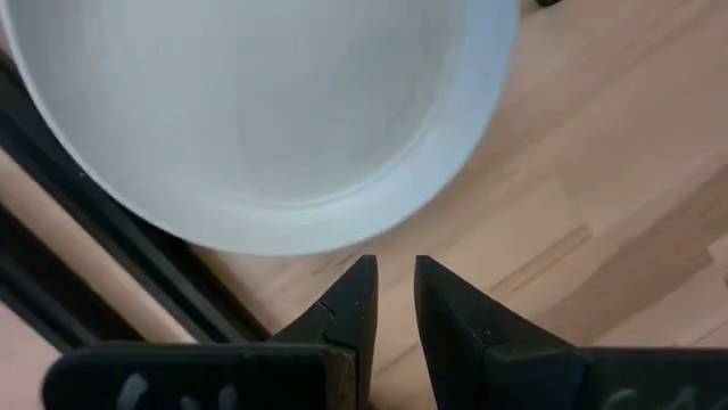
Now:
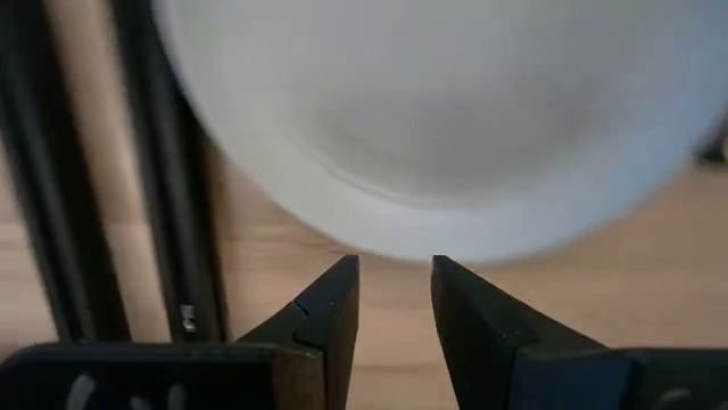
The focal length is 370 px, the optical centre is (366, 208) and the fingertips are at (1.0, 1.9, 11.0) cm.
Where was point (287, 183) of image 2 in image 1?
[266, 237]
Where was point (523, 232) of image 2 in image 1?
[449, 152]
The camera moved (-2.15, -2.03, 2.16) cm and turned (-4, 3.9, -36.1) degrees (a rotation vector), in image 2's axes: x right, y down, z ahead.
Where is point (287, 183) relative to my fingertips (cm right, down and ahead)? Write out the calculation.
Same point in image 1: (266, 237)
Lens distortion: small
Without the rotation = (266, 237) rotated by (4, -3.9, 36.1) degrees = (250, 139)
Parallax in y = 139 - 183 = -44 px
Pixels from centre = 139 - 208 = -69 px
Depth = (focal length × move down - pixels from centre × move ahead) / parallax = (370 × (-2.03) - (-69) × 2.16) / (-44) = (-751.1 - (-149.04)) / (-44) = -602.06 / (-44) = 13.7 cm
Right of the camera = (x - centre x) × depth / focal length = (287 - 366) × 13.7 / 370 = -2.9 cm
Down from the camera = (y - centre y) × depth / focal length = (183 - 208) × 13.7 / 370 = -0.9 cm
From the fingertips = (right, down, depth) - fingertips = (-2.9, -0.9, 13.7) - (1.0, 1.9, 11.0) = (-3.9, -2.8, 2.7) cm
Between the fingers? no
